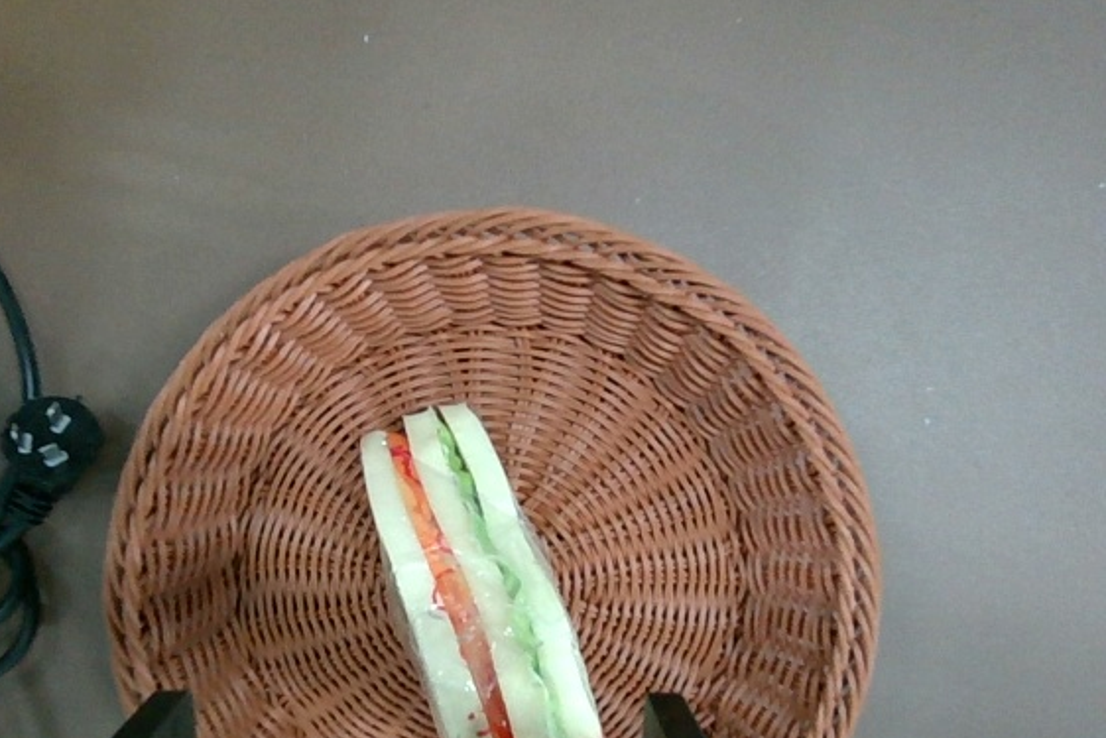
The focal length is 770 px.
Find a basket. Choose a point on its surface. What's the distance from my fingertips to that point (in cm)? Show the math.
Where the fingertips would meet: at (425, 707), depth ≈ 16.3 cm
Basket: at (713, 491), depth ≈ 32.2 cm
Ahead = object depth - fingertip depth = 32.2 - 16.3 = 15.9 cm
Right of the fingertips ≈ 11.0 cm
Down from the fingertips ≈ -4.1 cm
Distance = √(ahead² + right² + down²) = √(15.9² + 11.0² + (-4.1)²) = 19.8 cm
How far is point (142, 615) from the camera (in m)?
0.29
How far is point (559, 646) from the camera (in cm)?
23.9
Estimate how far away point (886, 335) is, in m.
0.33
